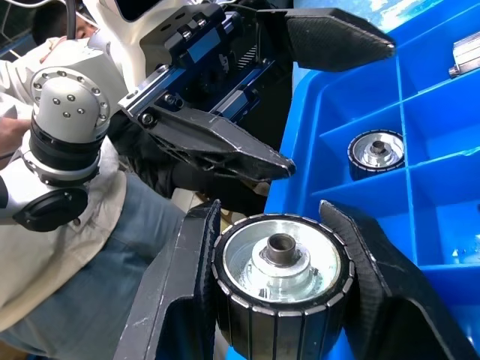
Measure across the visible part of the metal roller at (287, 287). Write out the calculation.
True size ≈ 3.0 cm
Endpoints: (217, 287), (351, 287)
Size in pixels = 351 - 217 = 134 px
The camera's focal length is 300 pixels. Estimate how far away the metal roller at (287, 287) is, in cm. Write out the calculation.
Distance from the camera = focal length · true size / size in pixels = 300 · 3.0 / 134 = 6.7 cm
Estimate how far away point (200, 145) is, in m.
0.118
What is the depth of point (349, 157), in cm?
18.1
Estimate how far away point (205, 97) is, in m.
0.151
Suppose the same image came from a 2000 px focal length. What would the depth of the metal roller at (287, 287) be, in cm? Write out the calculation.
Distance from the camera = focal length · true size / size in pixels = 2000 · 3.0 / 134 = 44.8 cm
